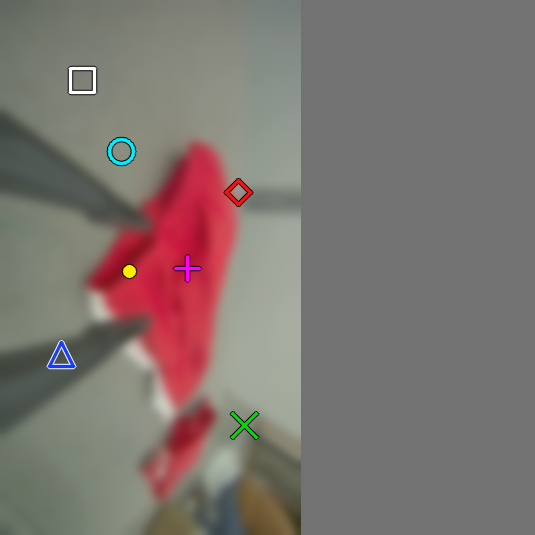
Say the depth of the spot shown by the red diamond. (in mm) approximately 366 mm
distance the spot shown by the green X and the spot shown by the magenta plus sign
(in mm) approximately 3443 mm
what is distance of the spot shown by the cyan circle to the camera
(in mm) approximately 186 mm
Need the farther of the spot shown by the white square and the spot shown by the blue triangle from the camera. the spot shown by the white square
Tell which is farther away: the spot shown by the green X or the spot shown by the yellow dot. the spot shown by the green X
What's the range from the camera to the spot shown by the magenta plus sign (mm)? approximately 226 mm
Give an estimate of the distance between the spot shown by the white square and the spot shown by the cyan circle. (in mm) approximately 57 mm
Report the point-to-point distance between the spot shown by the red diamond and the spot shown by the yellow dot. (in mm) approximately 284 mm
